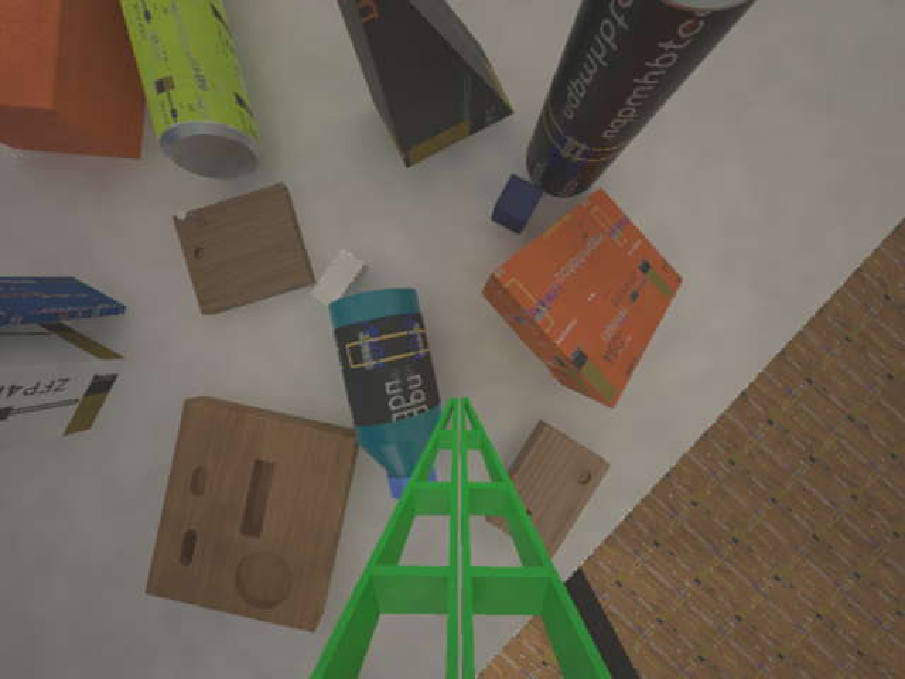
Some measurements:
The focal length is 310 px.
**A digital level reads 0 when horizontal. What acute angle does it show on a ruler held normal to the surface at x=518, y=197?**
90°

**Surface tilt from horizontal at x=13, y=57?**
0°

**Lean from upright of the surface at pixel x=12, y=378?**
0°

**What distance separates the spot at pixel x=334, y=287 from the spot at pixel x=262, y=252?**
5.9 cm

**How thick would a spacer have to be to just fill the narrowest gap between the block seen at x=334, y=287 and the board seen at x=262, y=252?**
0.7 cm

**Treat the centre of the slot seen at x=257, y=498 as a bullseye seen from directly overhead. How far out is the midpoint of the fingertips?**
15.5 cm

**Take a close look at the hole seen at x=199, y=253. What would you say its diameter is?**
0.8 cm

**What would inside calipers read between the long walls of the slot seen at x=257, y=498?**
1.4 cm

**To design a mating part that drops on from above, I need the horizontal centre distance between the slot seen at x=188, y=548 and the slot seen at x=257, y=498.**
5.9 cm

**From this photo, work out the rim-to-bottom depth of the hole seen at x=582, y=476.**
0.4 cm

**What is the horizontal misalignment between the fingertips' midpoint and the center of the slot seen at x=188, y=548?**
21.4 cm

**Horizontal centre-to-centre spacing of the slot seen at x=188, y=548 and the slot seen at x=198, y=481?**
4.6 cm

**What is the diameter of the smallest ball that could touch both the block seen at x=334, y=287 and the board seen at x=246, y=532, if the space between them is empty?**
8.0 cm

